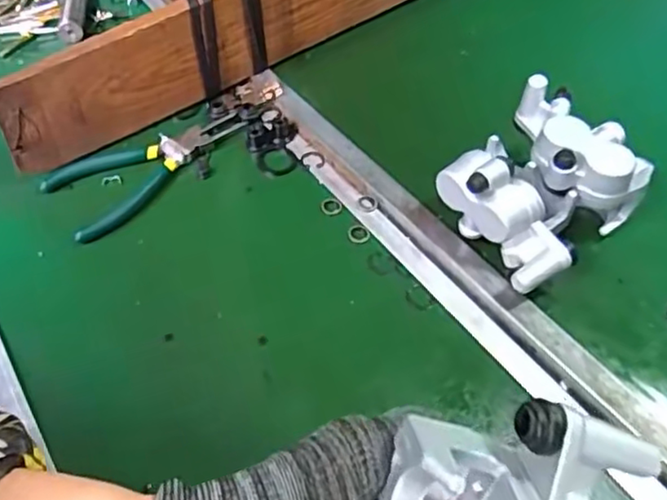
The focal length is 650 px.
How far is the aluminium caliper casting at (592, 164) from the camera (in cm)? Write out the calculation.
Edges: (519, 100), (641, 201)
Real size across the view ~ 11.1 cm
Apparent size = sqrt((641 - 519)**2 + (201 - 100)**2) = 158 px
Depth = focal length * real size / apparent size = 650 * 11.1 / 158 = 45.7 cm
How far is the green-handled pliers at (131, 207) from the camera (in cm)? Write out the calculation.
Edges: (42, 191), (244, 112)
Real size across the view ~ 17.3 cm
Apparent size = sqrt((244 - 42)**2 + (191 - 112)**2) = 217 px
Depth = focal length * real size / apparent size = 650 * 17.3 / 217 = 51.8 cm
